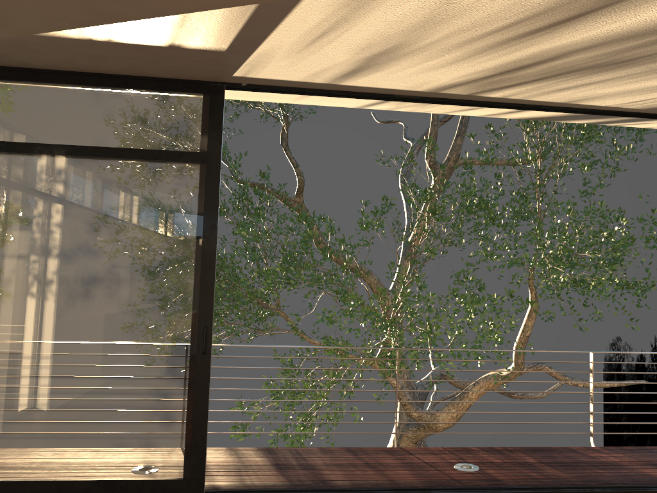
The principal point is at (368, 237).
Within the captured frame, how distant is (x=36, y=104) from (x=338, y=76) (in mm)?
1823

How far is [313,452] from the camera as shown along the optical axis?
425 cm

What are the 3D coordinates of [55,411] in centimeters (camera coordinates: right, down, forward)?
(-180, 100, 326)

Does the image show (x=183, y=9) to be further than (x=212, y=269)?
No

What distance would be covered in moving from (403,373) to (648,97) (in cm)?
1009

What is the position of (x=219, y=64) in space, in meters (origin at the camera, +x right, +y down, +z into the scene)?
(-0.79, -0.92, 3.02)

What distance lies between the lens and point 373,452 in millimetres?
4298

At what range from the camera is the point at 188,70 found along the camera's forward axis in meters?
3.23

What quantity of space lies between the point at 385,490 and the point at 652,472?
1.99m

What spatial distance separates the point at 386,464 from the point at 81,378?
209 centimetres

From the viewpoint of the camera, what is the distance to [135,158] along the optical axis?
342cm

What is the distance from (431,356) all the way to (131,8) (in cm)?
1319

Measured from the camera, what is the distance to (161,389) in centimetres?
333

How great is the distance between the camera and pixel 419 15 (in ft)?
6.70

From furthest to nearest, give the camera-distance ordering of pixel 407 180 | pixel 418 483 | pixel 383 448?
pixel 407 180 → pixel 383 448 → pixel 418 483

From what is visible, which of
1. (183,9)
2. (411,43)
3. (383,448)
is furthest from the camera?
(383,448)

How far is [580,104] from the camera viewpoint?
3658mm

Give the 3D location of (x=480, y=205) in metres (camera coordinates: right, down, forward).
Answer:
(1.65, -0.48, 8.32)

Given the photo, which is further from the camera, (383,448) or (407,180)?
(407,180)

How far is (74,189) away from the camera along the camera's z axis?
3367 mm

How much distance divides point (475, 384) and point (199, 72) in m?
9.36

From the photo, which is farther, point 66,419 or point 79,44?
point 66,419

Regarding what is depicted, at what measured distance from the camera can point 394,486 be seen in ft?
11.7
